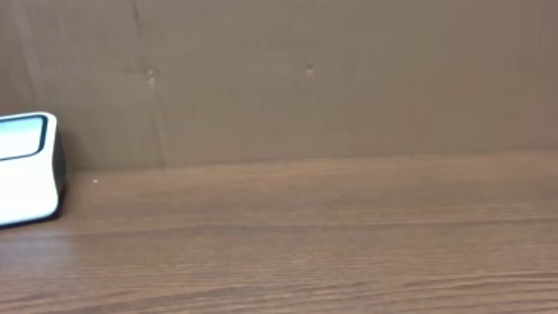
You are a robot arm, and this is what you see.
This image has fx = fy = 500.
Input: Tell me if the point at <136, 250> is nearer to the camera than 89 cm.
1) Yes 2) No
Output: 1)
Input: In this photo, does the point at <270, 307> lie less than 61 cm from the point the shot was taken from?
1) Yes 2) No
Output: 1)
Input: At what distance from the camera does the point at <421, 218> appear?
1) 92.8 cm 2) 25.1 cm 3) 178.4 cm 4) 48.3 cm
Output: 4)
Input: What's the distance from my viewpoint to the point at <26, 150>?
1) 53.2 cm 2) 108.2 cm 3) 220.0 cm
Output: 1)
